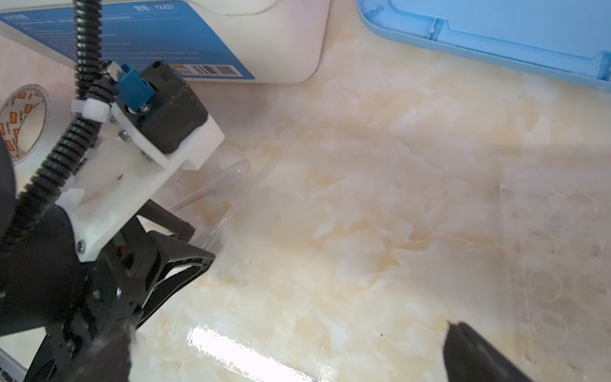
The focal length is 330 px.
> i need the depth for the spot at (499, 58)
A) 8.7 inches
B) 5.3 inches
A
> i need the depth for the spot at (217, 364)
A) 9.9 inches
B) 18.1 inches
A
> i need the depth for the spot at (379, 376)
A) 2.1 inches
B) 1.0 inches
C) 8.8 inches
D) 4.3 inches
C
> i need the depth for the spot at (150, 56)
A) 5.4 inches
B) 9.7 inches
B
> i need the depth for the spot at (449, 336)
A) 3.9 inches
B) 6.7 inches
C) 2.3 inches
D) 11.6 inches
A
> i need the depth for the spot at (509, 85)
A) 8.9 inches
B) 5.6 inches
A
